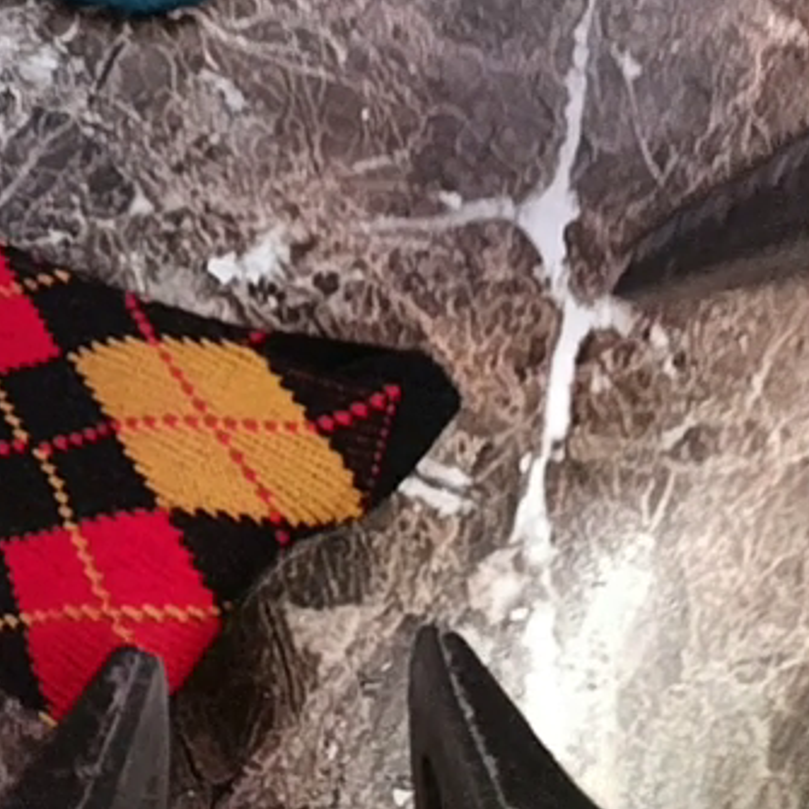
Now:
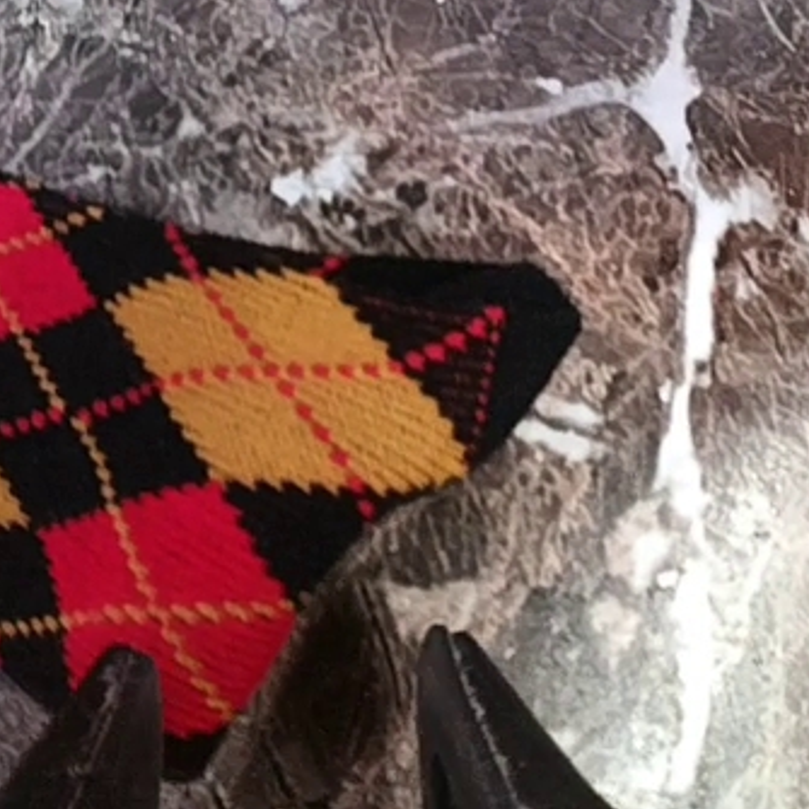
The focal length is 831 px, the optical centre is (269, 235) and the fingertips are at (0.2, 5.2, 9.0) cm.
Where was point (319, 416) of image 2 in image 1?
[249, 461]
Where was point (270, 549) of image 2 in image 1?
[205, 565]
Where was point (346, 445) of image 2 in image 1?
[269, 485]
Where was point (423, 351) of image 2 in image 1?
[333, 415]
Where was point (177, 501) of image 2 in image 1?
[128, 522]
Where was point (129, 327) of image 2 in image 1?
[89, 376]
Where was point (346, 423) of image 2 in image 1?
[270, 468]
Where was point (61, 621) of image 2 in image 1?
[21, 618]
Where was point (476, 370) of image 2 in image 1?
[374, 434]
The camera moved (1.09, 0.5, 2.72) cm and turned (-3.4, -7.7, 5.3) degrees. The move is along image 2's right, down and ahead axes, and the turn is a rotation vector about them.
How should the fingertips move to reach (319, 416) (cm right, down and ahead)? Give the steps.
In image 1: (249, 461)
Lens distortion: small
Corrected for the turn = (249, 461) rotated by (3.4, 7.7, -5.3) degrees = (379, 406)
Parallax in x = 379 − 319 = 60 px
Pixels from centre = 379 − 269 = 110 px
Depth = (focal length × move right − pixels from centre × move ahead) / parallax = (831 × 1.09 − 110 × 2.72) / 60 = (905.79 − 299.2) / 60 = 606.59 / 60 = 10.1 cm
Right of the camera = (x − centre x) × depth / focal length = (319 − 269) × 10.1 / 831 = 0.6 cm
Down from the camera = (y − centre y) × depth / focal length = (416 − 235) × 10.1 / 831 = 2.2 cm
Offset = (right, down, depth) − fingertips = (0.6, 2.2, 10.1) − (0.2, 5.2, 9.0) = (0.4, -3.0, 1.1) cm
Would closing now pinch that exact spot? no
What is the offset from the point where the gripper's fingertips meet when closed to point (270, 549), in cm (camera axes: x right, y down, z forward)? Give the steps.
In image 1: (205, 565)
Lens distortion: large, but it mostly cancels out here
Corrected for the turn = (205, 565) rotated by (3.4, 7.7, -5.3) degrees = (345, 509)
Parallax in x = 345 − 270 = 75 px
Pixels from centre = 345 − 269 = 76 px
Depth = (focal length × move right − pixels from centre × move ahead) / parallax = (831 × 1.09 − 76 × 2.72) / 75 = (905.79 − 206.72) / 75 = 699.07 / 75 = 9.3 cm
Right of the camera ≈ 0.0 cm
Down from the camera ≈ 3.7 cm
Offset = (right, down, depth) − fingertips = (0.0, 3.7, 9.3) − (0.2, 5.2, 9.0) = (-0.2, -1.5, 0.3) cm
Would closing now pinch that exact spot? maybe
